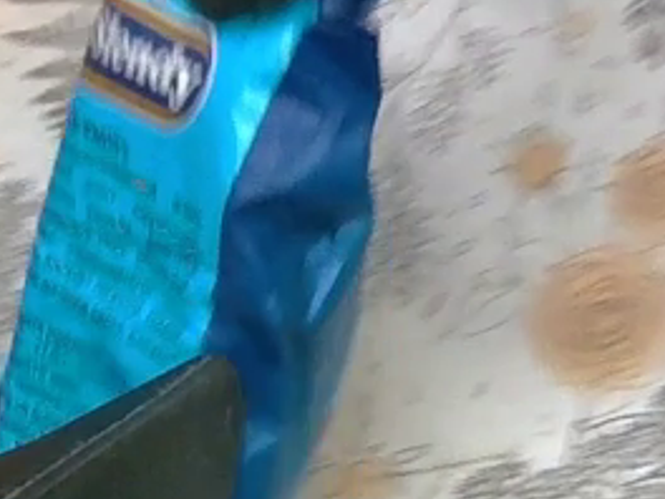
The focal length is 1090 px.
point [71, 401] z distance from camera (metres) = 0.176
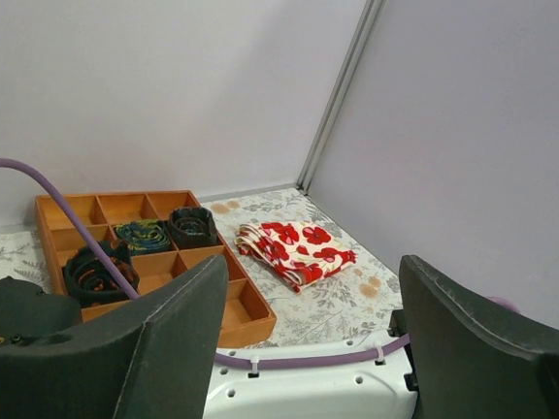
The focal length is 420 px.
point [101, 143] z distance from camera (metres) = 0.724
